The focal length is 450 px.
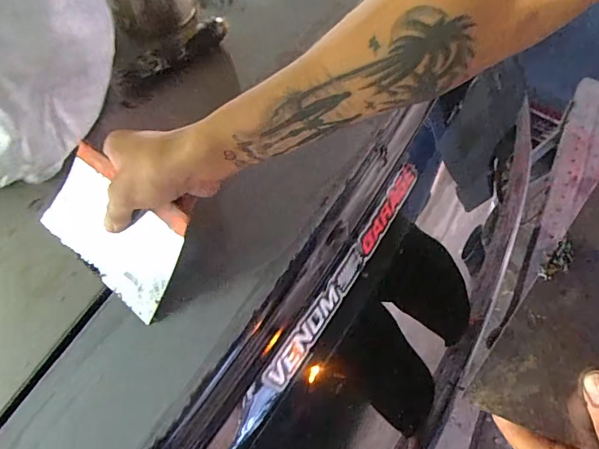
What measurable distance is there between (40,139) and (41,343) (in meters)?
0.177

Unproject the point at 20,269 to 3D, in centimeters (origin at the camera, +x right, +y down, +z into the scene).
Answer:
(-24.5, 3.9, 39.9)

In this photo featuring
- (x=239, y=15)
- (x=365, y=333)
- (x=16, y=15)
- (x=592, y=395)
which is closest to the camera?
(x=592, y=395)

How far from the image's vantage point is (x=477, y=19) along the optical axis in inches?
10.57

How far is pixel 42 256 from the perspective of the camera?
40.6 cm

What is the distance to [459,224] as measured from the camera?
53.93 inches

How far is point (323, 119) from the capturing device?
317 millimetres

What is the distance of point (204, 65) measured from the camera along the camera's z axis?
50.5cm

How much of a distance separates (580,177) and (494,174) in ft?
0.814

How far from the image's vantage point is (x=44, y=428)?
0.342m

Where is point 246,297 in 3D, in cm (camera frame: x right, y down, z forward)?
(-4.5, 6.2, 38.5)

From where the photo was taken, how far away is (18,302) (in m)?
0.385

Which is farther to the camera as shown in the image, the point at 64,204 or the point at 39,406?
the point at 64,204

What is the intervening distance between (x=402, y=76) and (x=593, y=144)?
1.423 m

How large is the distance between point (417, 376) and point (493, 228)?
0.537 m

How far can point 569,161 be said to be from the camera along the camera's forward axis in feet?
4.579

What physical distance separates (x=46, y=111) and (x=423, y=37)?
32.2 centimetres

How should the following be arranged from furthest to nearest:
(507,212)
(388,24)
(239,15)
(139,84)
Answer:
(507,212), (239,15), (139,84), (388,24)

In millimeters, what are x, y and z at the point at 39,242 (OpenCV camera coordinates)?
(-236, 16, 411)

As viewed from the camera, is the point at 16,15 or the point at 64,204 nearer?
the point at 16,15

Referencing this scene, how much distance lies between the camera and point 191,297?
0.389 m

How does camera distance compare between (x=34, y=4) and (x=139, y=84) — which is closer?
(x=34, y=4)

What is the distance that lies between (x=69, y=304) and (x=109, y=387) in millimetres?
82
